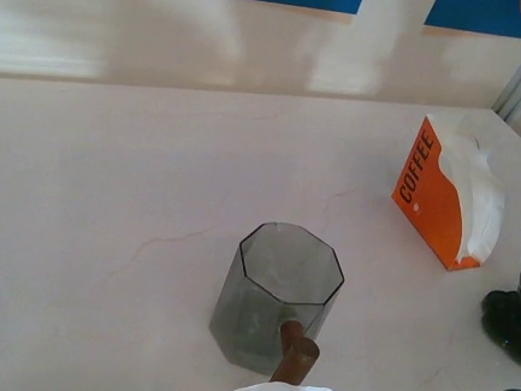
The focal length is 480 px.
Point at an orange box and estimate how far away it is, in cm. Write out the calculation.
Location: (426, 196)
Endpoints: (411, 151), (449, 270)
Size in pixels = sqrt((449 - 411)^2 + (270 - 151)^2) = 125 px
Actual size: about 14.6 cm
Depth = focal length * actual size / size in pixels = 480 * 14.6 / 125 = 56.1 cm
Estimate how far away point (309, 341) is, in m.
0.32
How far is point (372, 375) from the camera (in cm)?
42.2
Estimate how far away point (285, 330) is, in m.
0.34
